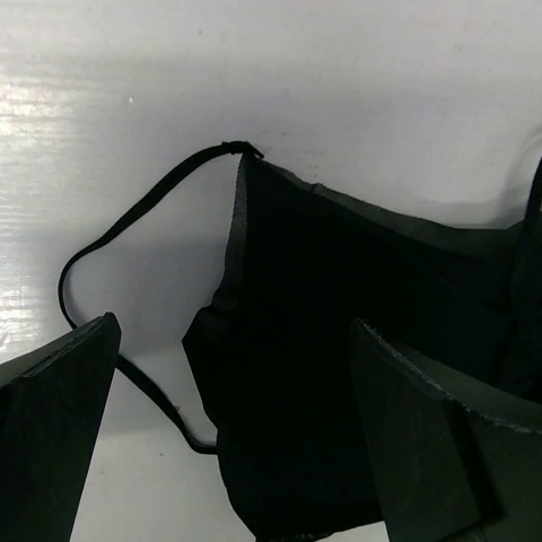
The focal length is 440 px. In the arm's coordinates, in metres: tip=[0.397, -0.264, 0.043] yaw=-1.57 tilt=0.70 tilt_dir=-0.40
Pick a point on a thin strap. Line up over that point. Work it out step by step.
Thin strap: at (236, 147)
Going straight down, the gripper lands at: (214, 304)
Offset right in the picture ~ 0.009 m
Offset up in the picture ~ 0.059 m
Picture right, in the arm's axes = (cos(yaw), sin(yaw)) = (cos(-1.57), sin(-1.57)) = (0.001, -1.000)
Picture up, in the arm's axes = (-sin(yaw), cos(yaw)) = (1.000, 0.001)
Move = offset right * picture right + offset up * picture up = 0.009 * (0.001, -1.000) + 0.059 * (1.000, 0.001) = (0.059, -0.009) m
Target = tip + move = (0.397, -0.264) + (0.059, -0.009) = (0.456, -0.273) m
Distance to move = sqrt(0.059**2 + (-0.009)**2) = 0.060 m
Lined up before the move (within 0.02 m)? 0.060 >= 0.02, so no
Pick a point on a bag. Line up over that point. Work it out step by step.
Bag: at (492, 302)
Going straight down, the gripper lands at: (214, 304)
Offset right in the picture ~ 0.118 m
Offset up in the picture ~ -0.003 m
Picture right, in the arm's axes = (cos(yaw), sin(yaw)) = (cos(-1.57), sin(-1.57)) = (0.001, -1.000)
Picture up, in the arm's axes = (-sin(yaw), cos(yaw)) = (1.000, 0.001)
Move = offset right * picture right + offset up * picture up = 0.118 * (0.001, -1.000) + (-0.003) * (1.000, 0.001) = (-0.003, -0.118) m
Target = tip + move = (0.397, -0.264) + (-0.003, -0.118) = (0.394, -0.382) m
Distance to move = sqrt((-0.003)**2 + (-0.118)**2) = 0.118 m
Lined up before the move (within 0.02 m)? 0.118 >= 0.02, so no
